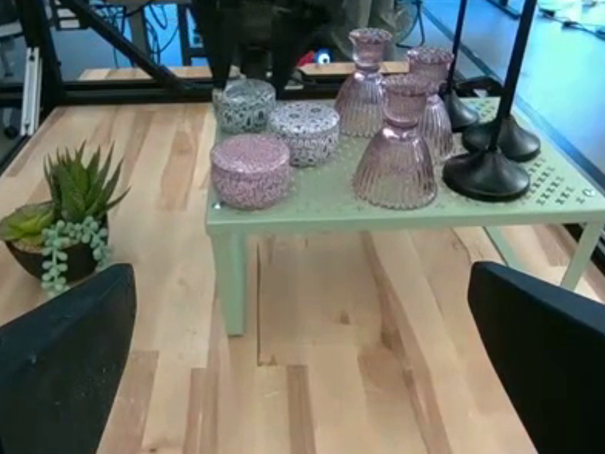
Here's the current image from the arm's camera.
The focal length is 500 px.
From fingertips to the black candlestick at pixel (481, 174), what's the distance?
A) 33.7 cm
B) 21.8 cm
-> A) 33.7 cm
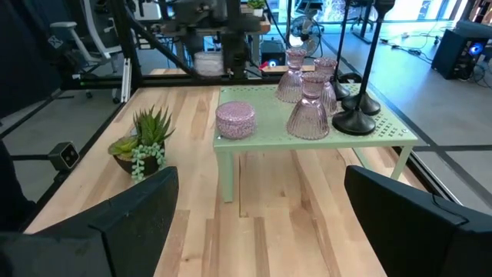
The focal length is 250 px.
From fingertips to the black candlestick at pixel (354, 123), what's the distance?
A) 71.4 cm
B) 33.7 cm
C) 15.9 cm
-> B) 33.7 cm
